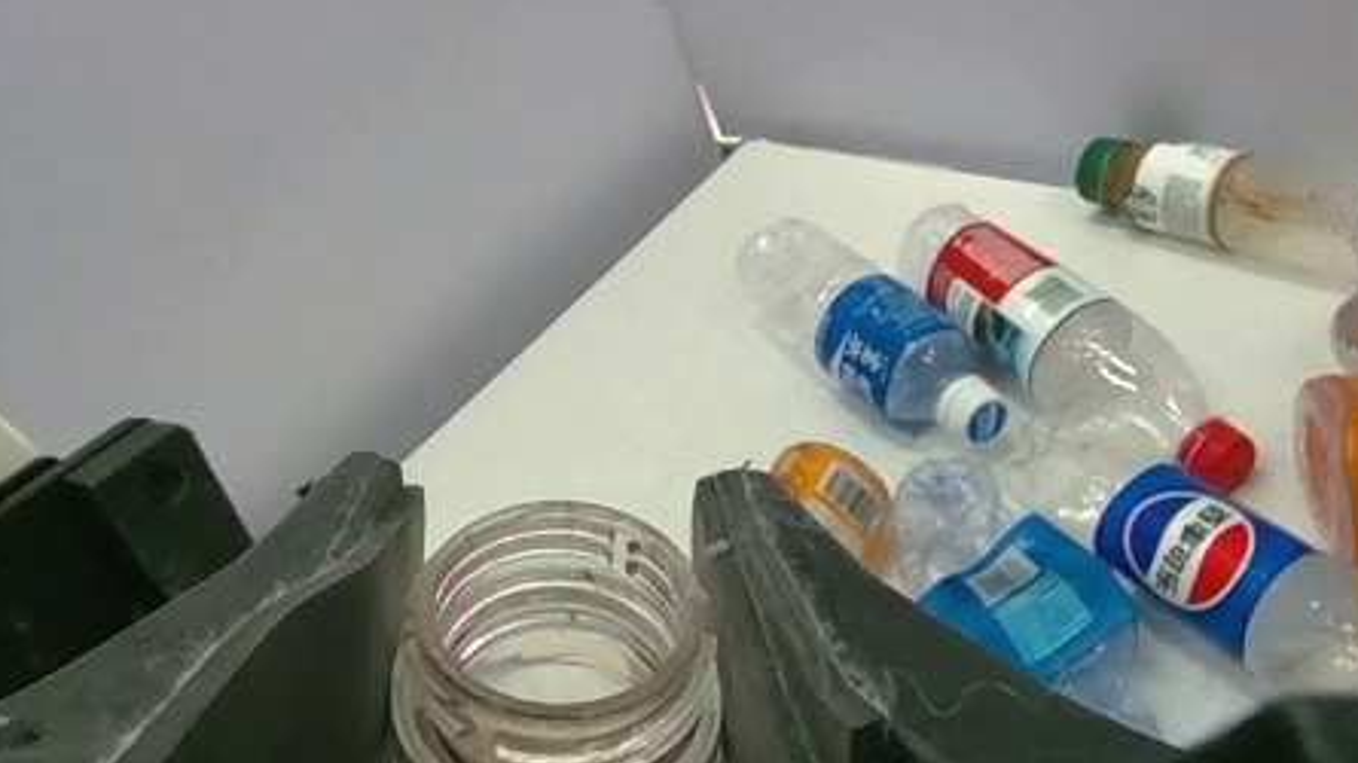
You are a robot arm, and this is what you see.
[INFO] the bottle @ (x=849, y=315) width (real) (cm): 6.2
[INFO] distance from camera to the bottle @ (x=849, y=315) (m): 0.727
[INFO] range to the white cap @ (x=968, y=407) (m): 0.665
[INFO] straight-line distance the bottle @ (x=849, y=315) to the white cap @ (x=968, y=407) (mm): 91
